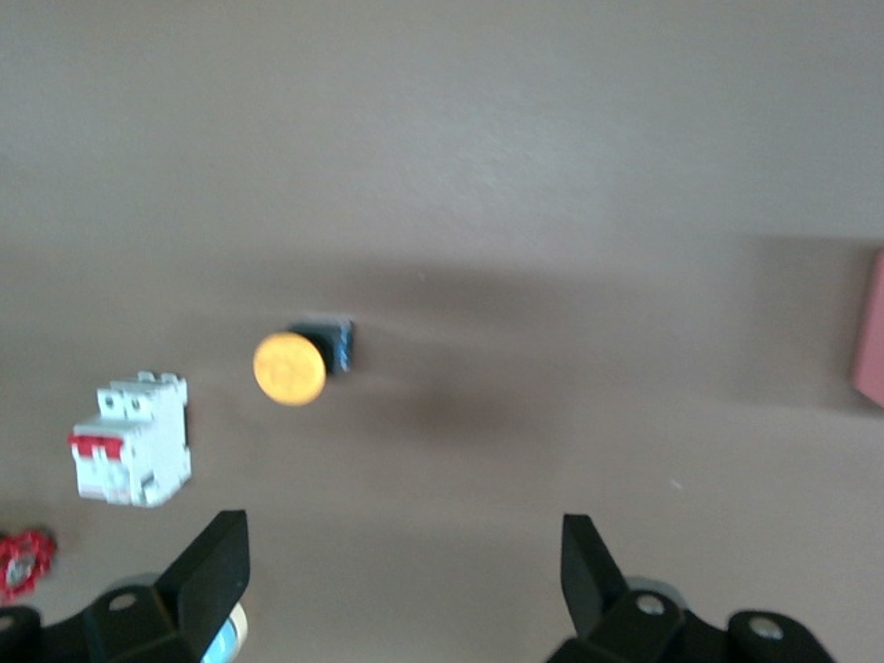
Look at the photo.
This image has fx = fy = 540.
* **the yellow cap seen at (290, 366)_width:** 3.9 centimeters.
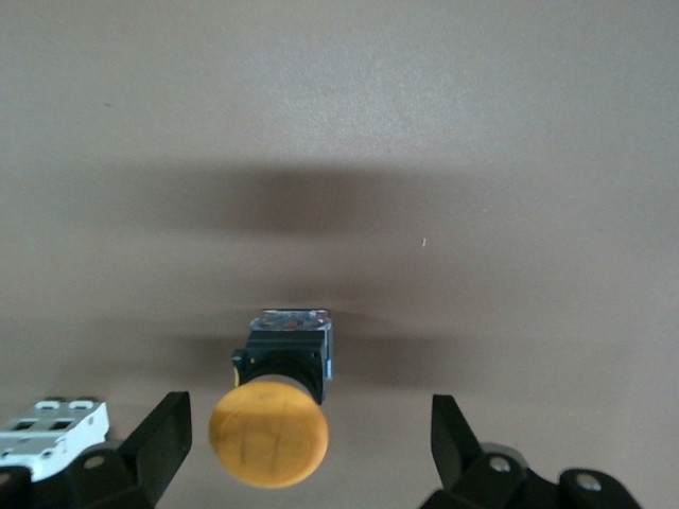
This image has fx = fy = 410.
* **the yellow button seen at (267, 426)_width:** 3.7 centimeters.
